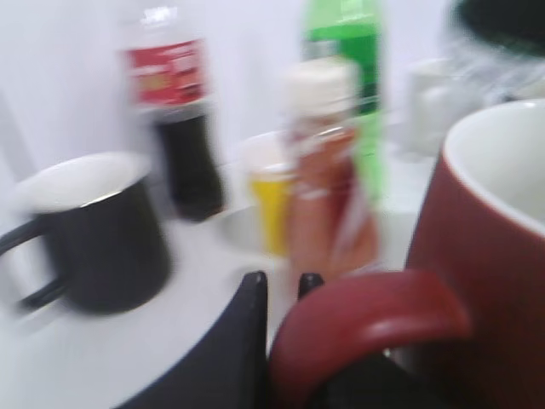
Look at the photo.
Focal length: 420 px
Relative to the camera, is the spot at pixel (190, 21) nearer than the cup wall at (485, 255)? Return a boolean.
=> False
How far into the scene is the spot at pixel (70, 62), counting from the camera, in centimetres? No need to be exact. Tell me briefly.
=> 38 centimetres, roughly.
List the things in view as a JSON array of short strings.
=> ["dark red mug", "black mug", "bottle with red label", "green bottle", "reddish bottle with white cap", "white and yellow cup", "white surface", "black gripper"]
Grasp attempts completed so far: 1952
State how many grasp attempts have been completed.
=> So far, 1952 grasp attempts have been completed.
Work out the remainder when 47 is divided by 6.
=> 5
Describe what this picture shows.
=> A blurry close-up shows a dark red mug in front of a gripper, with a black mug, several bottles and other cups on a white surface behind it.
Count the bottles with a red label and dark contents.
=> Just one
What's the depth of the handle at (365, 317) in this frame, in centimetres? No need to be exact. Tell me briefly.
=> I'd say 7 centimetres.
